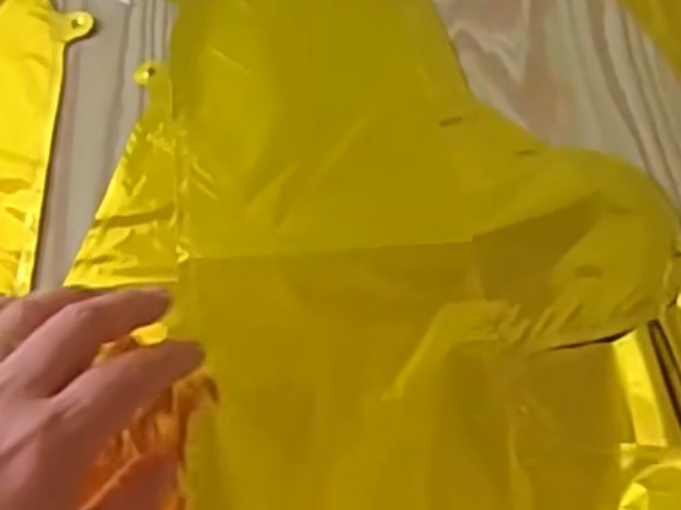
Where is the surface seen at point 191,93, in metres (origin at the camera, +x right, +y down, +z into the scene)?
(-0.072, -0.078, 0.426)

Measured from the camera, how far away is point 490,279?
1.254 feet

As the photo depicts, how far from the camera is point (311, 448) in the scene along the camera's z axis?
0.344 meters

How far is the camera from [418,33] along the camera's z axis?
44.6 cm

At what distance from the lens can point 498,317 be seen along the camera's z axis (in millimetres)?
374

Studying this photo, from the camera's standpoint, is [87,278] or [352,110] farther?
[352,110]

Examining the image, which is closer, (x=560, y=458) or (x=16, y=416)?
(x=16, y=416)

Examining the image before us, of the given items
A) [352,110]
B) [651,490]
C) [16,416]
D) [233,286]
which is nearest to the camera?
[16,416]

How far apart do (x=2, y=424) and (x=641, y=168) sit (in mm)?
294

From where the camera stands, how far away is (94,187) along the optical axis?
1.315ft

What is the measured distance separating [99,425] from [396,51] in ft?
0.806

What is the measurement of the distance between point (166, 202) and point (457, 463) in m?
0.167

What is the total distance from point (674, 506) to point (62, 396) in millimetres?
217

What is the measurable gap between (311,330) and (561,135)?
0.498 ft

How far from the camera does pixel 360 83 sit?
430 mm

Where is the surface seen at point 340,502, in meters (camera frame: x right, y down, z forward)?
(0.000, 0.092, 0.337)

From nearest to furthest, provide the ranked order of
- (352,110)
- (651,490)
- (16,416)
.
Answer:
(16,416)
(651,490)
(352,110)

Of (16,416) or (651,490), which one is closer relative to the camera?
(16,416)

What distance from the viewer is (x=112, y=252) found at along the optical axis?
38.6 cm

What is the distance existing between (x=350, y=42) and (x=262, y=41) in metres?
0.044

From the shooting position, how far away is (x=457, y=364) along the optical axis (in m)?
0.364

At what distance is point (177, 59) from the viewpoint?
43.6cm

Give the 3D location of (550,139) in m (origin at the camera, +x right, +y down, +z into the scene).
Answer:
(0.096, -0.053, 0.420)
